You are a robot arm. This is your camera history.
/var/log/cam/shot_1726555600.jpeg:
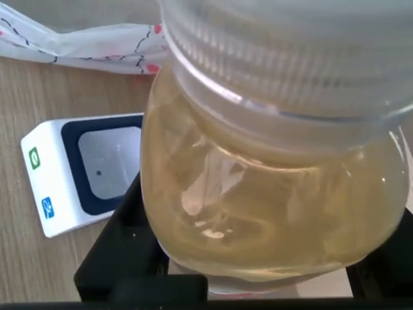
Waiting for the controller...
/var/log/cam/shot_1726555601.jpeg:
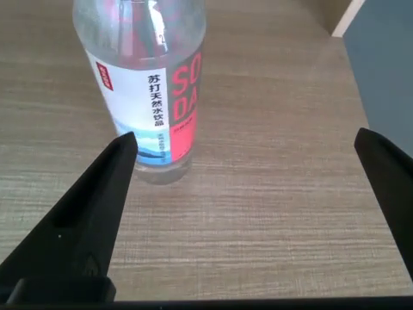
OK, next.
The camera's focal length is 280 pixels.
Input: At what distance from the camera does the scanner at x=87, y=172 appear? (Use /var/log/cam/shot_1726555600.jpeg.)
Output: 244 millimeters
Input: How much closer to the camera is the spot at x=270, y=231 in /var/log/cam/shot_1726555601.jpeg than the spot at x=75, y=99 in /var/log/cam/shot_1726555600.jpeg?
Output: 89 millimeters
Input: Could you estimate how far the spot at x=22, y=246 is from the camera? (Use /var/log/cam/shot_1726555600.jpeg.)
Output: 246 millimeters
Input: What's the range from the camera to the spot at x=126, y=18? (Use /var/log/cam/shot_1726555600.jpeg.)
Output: 367 millimeters
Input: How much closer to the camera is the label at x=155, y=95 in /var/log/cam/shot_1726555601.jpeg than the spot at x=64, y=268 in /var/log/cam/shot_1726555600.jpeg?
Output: 134 millimeters
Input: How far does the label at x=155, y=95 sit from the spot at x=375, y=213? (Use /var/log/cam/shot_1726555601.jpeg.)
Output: 226 millimeters
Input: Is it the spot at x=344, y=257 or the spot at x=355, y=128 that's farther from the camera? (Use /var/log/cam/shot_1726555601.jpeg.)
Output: The spot at x=355, y=128
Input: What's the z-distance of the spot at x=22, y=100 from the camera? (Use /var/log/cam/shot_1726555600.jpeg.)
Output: 284 millimeters
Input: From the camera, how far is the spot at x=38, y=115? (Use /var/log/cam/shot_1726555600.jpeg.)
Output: 289 millimeters
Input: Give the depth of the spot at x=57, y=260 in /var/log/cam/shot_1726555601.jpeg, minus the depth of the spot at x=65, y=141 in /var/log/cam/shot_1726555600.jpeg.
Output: -175 millimeters
